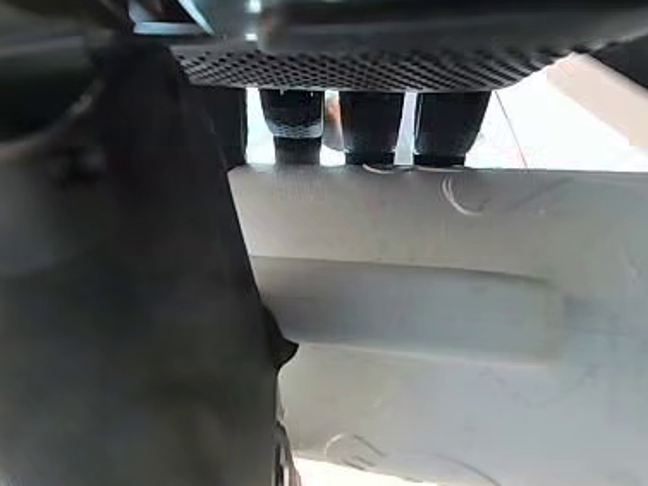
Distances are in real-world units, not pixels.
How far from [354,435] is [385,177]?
47 mm

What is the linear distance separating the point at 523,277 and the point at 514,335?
0.034 feet

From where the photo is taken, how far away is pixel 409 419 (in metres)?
0.088

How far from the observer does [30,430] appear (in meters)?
0.052

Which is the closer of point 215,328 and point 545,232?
point 215,328

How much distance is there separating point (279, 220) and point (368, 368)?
3.2cm

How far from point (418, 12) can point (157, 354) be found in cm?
4.3

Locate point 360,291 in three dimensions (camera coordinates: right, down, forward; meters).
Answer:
(0.005, 0.007, 0.080)

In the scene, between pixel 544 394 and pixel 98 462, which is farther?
pixel 544 394

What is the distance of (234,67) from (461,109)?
0.200ft

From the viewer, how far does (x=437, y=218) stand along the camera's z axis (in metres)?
0.091

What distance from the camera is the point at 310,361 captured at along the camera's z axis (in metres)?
0.088

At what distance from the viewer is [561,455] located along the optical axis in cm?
8.4

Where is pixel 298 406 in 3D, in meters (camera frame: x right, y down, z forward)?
(-0.005, 0.028, 0.090)

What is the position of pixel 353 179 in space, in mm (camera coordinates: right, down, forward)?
(5, -12, 100)

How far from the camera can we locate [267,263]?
0.085m

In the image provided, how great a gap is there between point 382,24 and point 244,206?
0.183ft

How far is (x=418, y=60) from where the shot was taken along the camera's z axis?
0.231 ft

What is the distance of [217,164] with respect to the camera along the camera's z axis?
2.30 inches

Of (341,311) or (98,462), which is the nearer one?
(98,462)

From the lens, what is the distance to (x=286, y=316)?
0.263 feet
